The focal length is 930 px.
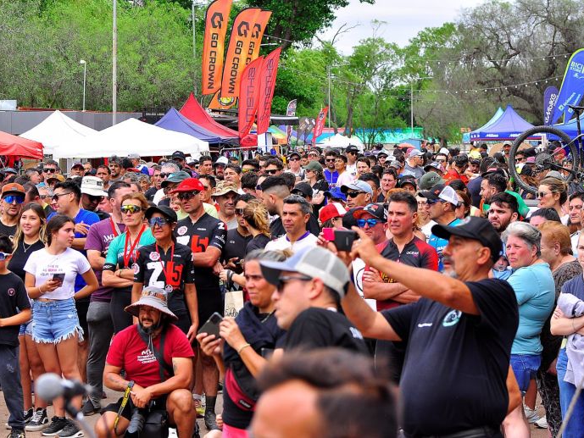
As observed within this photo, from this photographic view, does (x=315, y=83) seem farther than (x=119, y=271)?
Yes

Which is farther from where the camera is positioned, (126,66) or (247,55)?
(126,66)

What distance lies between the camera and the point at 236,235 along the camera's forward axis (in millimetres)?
9029

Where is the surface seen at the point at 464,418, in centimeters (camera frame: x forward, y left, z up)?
(415, -77, -89)

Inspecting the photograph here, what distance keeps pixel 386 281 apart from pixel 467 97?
179 ft

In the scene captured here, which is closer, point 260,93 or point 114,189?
point 114,189

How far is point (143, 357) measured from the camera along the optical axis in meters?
7.08

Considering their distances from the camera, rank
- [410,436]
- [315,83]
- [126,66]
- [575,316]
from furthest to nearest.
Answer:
1. [315,83]
2. [126,66]
3. [575,316]
4. [410,436]

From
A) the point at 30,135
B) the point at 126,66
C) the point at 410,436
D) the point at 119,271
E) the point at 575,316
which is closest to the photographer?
the point at 410,436

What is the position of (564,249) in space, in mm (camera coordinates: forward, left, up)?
(7149, -2087, -234)

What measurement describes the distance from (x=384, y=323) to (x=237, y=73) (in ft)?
89.1

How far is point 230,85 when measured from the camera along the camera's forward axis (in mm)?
31273

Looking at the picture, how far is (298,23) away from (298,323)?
5103 cm

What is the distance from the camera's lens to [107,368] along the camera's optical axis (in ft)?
23.7

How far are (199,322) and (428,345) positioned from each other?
437 centimetres

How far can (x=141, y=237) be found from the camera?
27.9 ft

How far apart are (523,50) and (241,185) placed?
148 ft

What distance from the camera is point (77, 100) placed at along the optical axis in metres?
47.9

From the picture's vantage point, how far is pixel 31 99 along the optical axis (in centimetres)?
4607

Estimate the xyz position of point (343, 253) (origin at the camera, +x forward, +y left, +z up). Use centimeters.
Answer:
(408, -23, -15)

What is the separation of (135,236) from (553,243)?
3722mm

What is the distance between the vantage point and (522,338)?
683cm

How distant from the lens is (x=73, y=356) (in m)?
8.30
